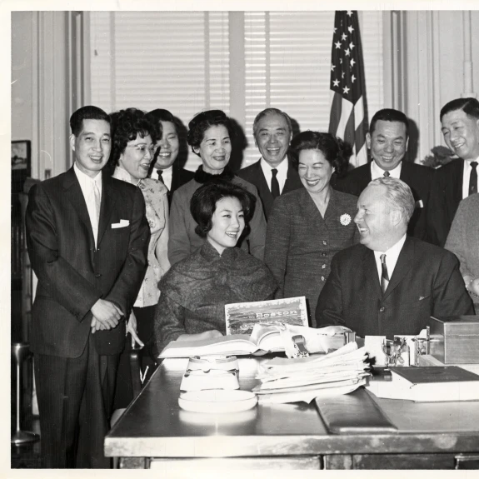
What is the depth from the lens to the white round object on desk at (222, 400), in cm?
182.6
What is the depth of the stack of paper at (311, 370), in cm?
193.9
